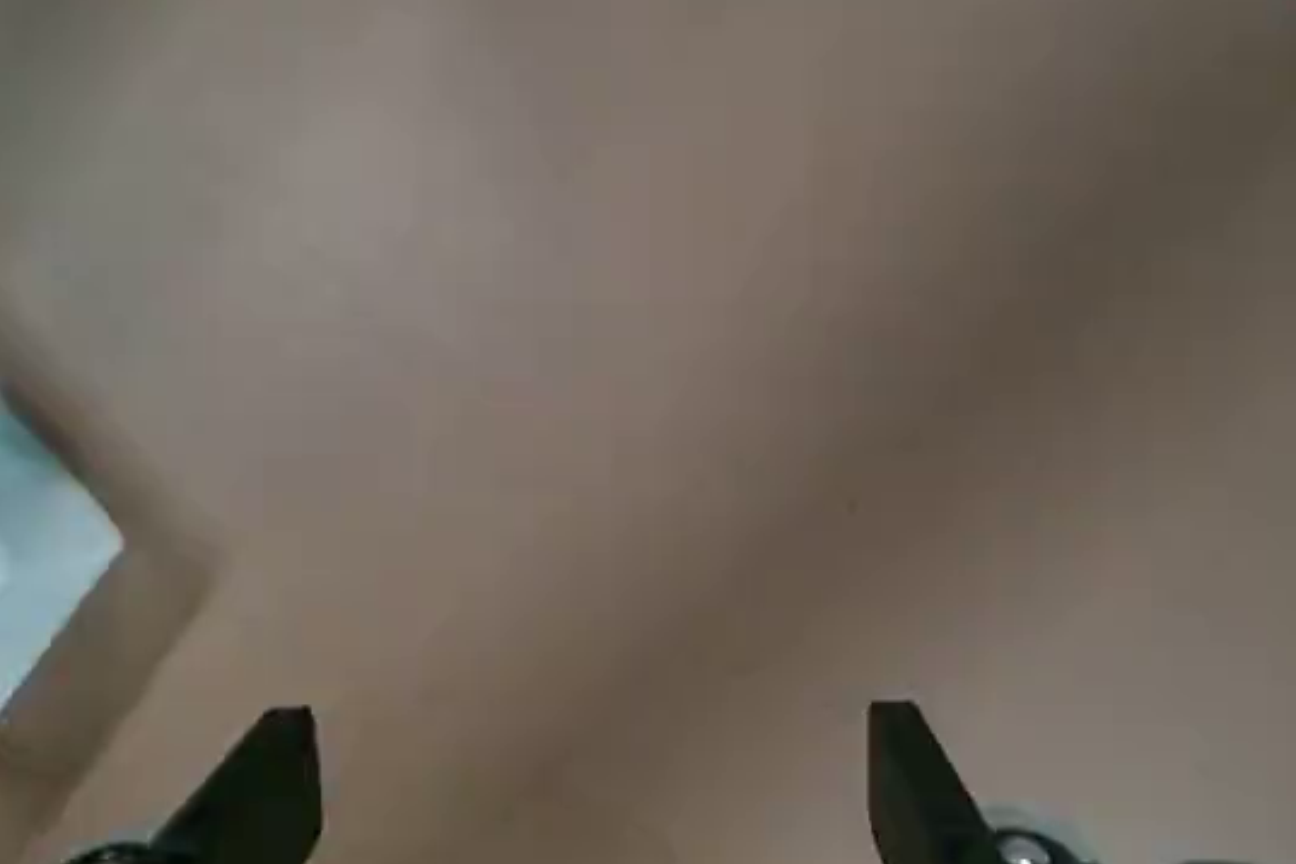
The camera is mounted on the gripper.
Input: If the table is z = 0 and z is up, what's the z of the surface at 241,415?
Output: 0 millimetres
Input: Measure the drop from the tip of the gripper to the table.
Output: 337 millimetres
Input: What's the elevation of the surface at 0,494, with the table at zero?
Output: 56 millimetres
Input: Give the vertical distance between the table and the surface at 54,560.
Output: 50 millimetres
